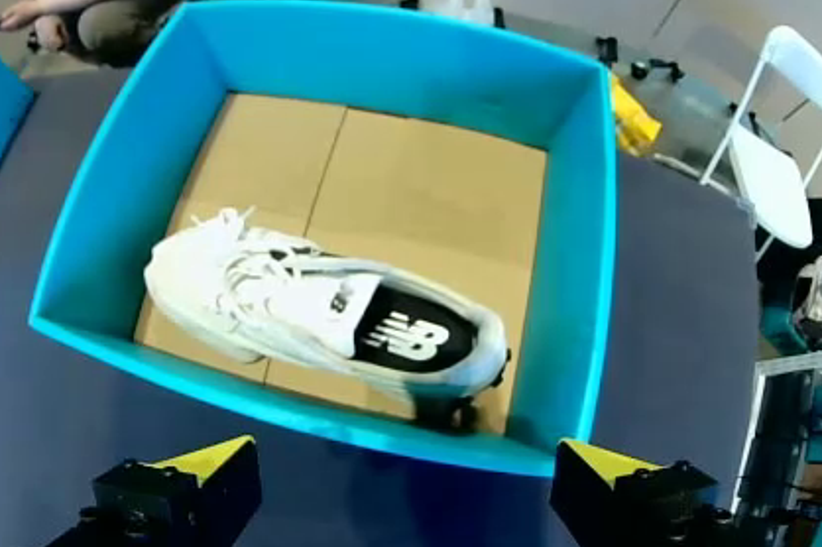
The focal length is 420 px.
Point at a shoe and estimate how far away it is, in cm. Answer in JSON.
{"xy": [254, 292], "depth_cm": 25.9}
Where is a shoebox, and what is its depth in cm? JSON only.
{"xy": [469, 174], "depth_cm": 38.5}
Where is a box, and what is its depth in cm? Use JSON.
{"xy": [512, 87], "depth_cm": 31.9}
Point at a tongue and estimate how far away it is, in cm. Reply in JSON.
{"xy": [325, 303], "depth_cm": 24.3}
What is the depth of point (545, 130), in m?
0.365
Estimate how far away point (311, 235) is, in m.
0.366
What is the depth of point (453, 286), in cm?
36.2
